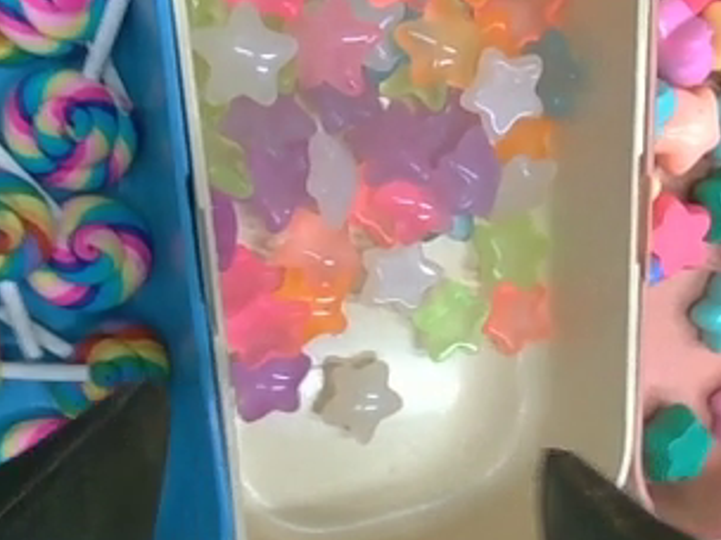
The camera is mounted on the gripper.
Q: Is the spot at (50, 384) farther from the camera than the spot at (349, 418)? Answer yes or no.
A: no
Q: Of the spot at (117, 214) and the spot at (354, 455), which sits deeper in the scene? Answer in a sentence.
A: Of the two, the spot at (117, 214) and the spot at (354, 455), the farther is the spot at (354, 455).
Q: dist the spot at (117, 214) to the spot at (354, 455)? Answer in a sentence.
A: Measured point to point, the spot at (117, 214) and the spot at (354, 455) are 90 mm apart.
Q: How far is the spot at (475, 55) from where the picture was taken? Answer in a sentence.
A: The spot at (475, 55) sits 217 mm from the camera.
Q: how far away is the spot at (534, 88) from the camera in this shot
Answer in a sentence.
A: Measured from the camera, the spot at (534, 88) is 224 mm away.
